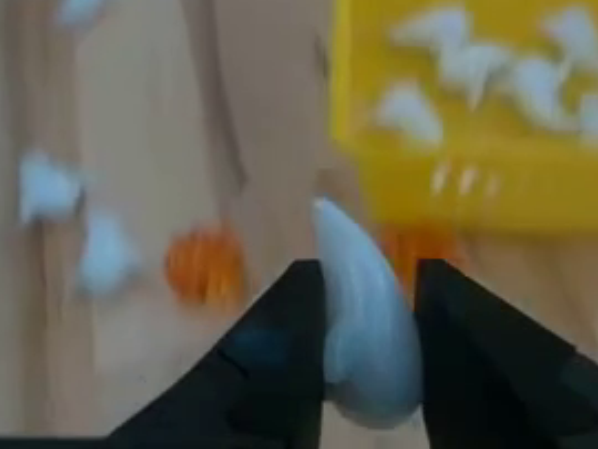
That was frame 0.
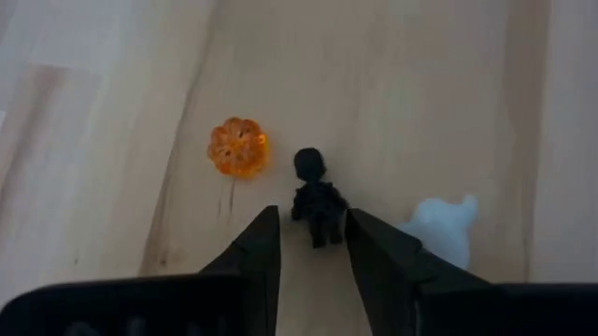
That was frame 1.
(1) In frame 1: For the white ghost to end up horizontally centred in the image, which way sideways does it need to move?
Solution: left
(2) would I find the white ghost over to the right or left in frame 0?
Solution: left
